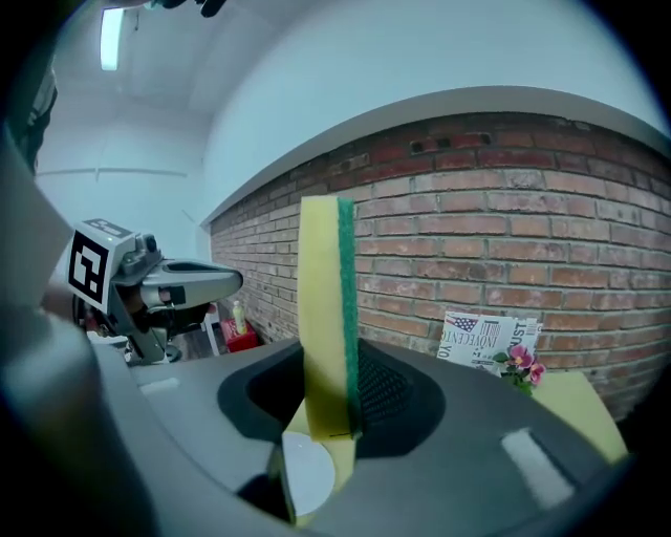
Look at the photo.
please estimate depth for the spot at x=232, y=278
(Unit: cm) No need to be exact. Approx. 16 cm.
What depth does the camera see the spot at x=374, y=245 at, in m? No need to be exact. Approx. 0.48 m.
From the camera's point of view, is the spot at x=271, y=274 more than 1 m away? No.
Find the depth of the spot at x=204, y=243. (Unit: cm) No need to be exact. Approx. 174 cm.
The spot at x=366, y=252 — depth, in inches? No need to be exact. Approx. 20 in.
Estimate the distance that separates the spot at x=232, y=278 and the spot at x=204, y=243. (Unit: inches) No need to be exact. Approx. 90 in.
